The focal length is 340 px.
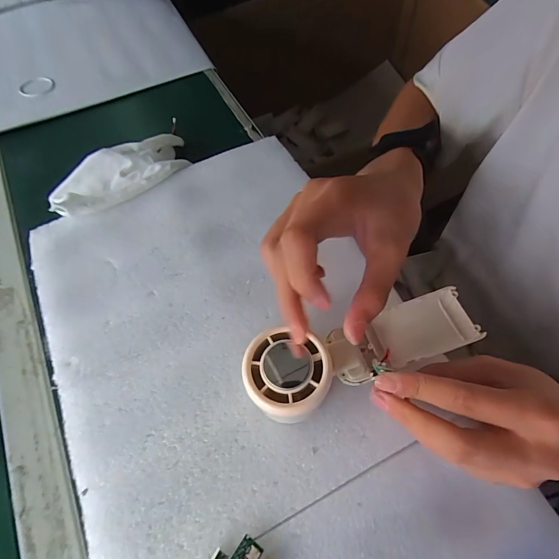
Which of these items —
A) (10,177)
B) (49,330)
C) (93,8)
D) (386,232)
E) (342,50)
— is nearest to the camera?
(386,232)

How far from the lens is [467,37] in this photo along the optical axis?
0.283 m

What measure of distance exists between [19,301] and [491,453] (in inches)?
15.82

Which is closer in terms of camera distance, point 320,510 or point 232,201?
point 320,510

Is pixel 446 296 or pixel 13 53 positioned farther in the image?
pixel 13 53

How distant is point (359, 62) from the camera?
0.978 meters

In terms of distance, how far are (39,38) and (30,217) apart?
0.357 metres

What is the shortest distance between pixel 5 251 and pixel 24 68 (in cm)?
32.3

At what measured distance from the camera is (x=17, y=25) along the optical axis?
56.3 cm

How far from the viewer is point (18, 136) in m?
0.449

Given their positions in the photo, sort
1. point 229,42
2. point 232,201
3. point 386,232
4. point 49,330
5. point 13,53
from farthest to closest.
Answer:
1. point 229,42
2. point 13,53
3. point 232,201
4. point 49,330
5. point 386,232

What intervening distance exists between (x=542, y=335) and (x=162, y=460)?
1.089 ft

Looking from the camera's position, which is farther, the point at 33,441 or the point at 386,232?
the point at 33,441

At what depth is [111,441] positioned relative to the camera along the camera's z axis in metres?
0.243

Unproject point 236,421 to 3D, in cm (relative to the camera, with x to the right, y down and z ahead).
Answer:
(-3.1, 10.3, 24.8)

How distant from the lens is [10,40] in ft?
1.778

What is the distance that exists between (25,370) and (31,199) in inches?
8.09

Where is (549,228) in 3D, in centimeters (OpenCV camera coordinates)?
(21.0, -4.0, 26.8)

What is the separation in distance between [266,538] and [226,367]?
0.367 ft

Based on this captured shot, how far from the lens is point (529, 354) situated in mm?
327

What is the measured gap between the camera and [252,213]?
33.8 cm

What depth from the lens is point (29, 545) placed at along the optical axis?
244 millimetres

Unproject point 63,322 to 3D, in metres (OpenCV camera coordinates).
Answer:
(-0.183, 0.037, 0.291)
